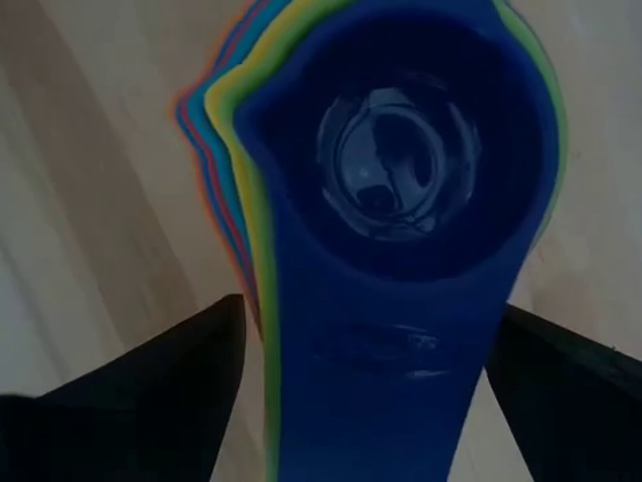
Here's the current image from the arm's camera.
Quick check: how far is the point at (183, 443) from the point at (385, 305) in centimetres? Answer: Just about 4 centimeters.
Find the distance between the point at (466, 339) and the point at (135, 243). Measure in centimetres. Answer: Around 11 centimeters.
How far back from the lens is the point at (466, 339) in centimetres? Answer: I'd say 8 centimeters.
Please tell me the depth of the point at (527, 34) as seen from the camera. Measure in centimetres. Answer: Maybe 15 centimeters.
I want to know how far the point at (96, 276) is from the point at (444, 150). Measure in centimetres. Answer: Around 12 centimeters.
Estimate the distance between the camera and the point at (135, 243). Measure in centimetres. Answer: It's about 14 centimeters away.
Would you say the point at (183, 443) is behind the point at (96, 276), depth-wise, from the camera's view? Answer: nope
What depth does the camera see the point at (385, 305) at in centimetres? Answer: 8 centimeters from the camera.
